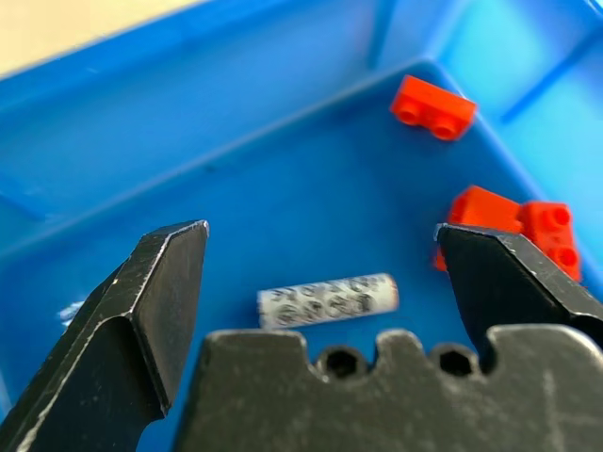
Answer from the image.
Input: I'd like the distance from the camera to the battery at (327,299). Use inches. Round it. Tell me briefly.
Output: Roughly 5 inches.
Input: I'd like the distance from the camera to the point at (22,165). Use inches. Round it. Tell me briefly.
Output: Roughly 4 inches.
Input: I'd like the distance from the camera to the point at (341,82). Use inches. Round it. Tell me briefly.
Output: Roughly 6 inches.
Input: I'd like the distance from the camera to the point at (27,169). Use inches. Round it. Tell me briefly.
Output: Roughly 4 inches.
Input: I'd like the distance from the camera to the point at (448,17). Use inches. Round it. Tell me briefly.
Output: Roughly 6 inches.
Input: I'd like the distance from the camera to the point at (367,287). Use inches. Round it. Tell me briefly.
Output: Roughly 5 inches.
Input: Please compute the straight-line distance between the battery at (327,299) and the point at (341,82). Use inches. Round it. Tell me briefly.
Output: Somewhere around 4 inches.
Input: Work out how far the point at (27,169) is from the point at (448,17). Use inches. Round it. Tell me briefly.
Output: approx 6 inches
